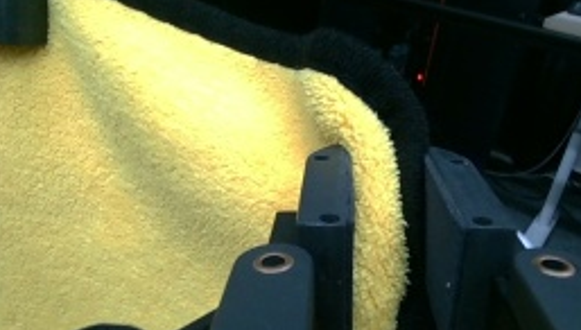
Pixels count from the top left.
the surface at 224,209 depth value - 0.114m
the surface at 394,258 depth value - 0.090m
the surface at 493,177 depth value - 1.926m
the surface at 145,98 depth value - 0.148m
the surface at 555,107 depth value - 1.763m
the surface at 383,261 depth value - 0.090m
